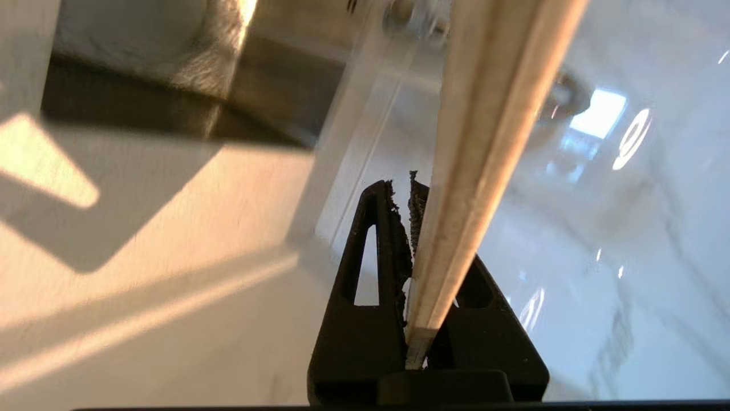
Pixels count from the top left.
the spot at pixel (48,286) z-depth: 29 cm
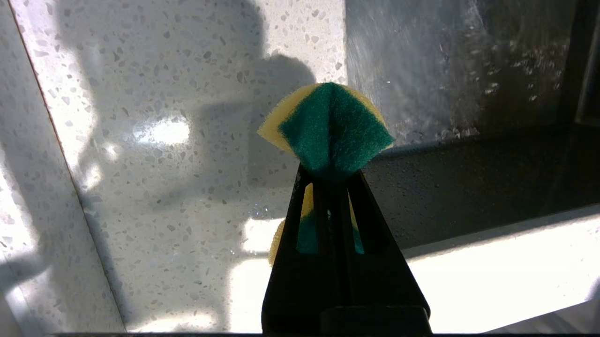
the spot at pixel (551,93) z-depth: 48 cm
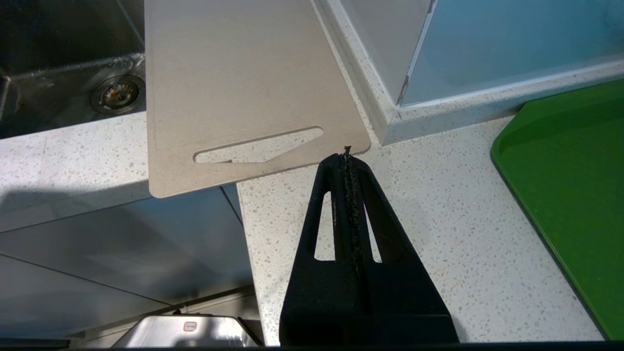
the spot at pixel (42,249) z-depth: 42 cm
